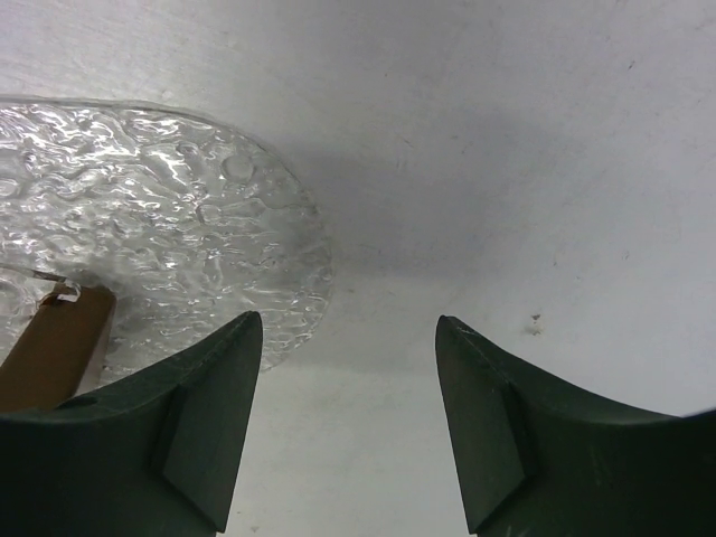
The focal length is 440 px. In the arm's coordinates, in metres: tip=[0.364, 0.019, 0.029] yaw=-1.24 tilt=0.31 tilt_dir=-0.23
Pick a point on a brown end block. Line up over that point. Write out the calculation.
Brown end block: at (65, 335)
Where the gripper would land: (337, 281)
Offset right in the picture ~ -0.085 m
Offset up in the picture ~ 0.009 m (measured in the arm's xy plane; from this camera angle, the point appears below the landing spot)
Picture right, in the arm's axes = (cos(yaw), sin(yaw)) = (cos(-1.24), sin(-1.24)) = (0.325, -0.946)
Picture up, in the arm's axes = (-sin(yaw), cos(yaw)) = (0.946, 0.325)
Move = offset right * picture right + offset up * picture up = -0.085 * (0.325, -0.946) + 0.009 * (0.946, 0.325) = (-0.019, 0.083) m
Target = tip + move = (0.364, 0.019) + (-0.019, 0.083) = (0.345, 0.102) m
Distance to move = sqrt((-0.019)**2 + 0.083**2) = 0.085 m
Lined up before the move (within 0.02 m)? 0.085 >= 0.02, so no
